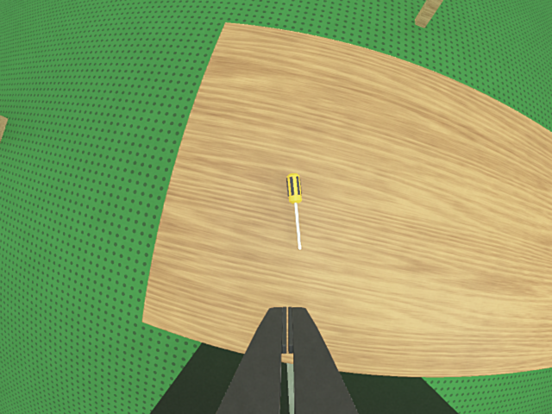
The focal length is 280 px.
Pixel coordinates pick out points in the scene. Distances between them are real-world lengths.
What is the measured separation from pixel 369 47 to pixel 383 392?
1.545 metres

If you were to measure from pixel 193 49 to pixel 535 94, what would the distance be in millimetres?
2167

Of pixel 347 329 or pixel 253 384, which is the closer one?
pixel 253 384

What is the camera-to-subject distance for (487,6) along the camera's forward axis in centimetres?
128.8

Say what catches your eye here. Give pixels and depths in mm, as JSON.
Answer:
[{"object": "screwdriver", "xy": [295, 198], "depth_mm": 382}]

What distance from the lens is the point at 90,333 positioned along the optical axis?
3.696 ft

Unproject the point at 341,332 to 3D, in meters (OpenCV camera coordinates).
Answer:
(0.098, 0.186, 0.382)

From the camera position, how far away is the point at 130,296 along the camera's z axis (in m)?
1.144

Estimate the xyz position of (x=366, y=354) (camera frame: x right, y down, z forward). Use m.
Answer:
(0.140, 0.226, 0.378)

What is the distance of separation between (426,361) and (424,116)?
16.11 inches

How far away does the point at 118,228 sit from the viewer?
3.849ft

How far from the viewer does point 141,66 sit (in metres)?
1.250

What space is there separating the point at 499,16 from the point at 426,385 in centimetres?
240.9

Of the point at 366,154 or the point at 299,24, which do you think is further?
the point at 299,24

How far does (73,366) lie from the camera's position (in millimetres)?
1107

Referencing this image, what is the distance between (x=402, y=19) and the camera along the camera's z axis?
4.140 ft

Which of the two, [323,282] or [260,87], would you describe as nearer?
[323,282]

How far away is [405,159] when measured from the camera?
1.327 ft
